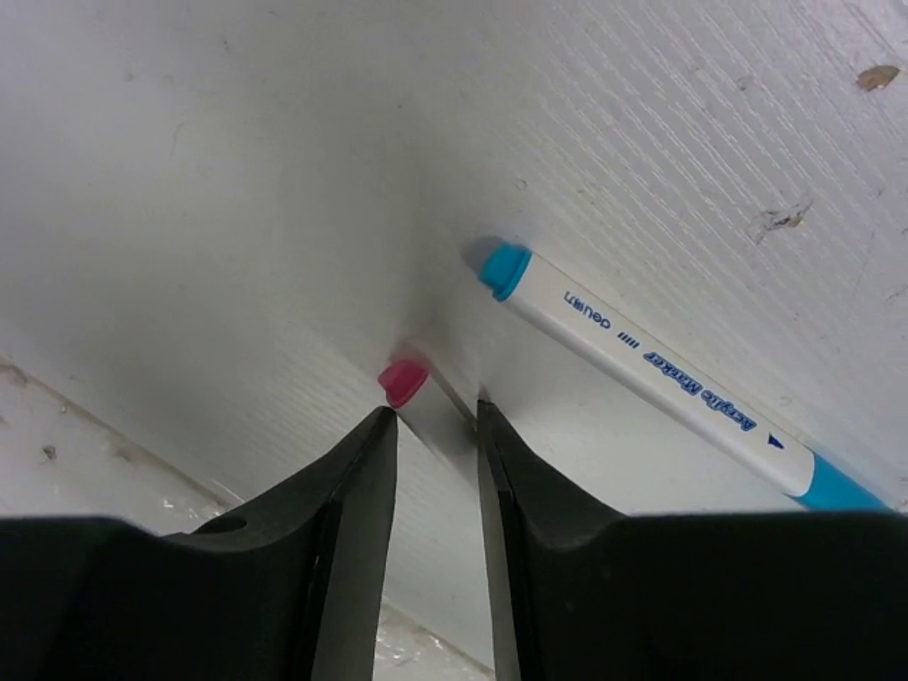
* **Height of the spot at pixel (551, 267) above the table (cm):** 0.0
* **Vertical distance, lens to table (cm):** 11.4
